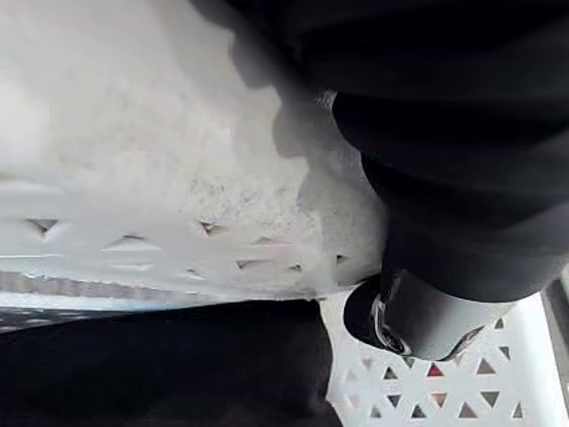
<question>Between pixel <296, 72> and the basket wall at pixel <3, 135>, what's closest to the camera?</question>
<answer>the basket wall at pixel <3, 135></answer>
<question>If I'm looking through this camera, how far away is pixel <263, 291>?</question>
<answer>107 mm</answer>
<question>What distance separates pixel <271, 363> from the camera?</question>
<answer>120 mm</answer>
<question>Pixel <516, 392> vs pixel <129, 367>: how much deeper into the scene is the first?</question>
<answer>33 mm</answer>
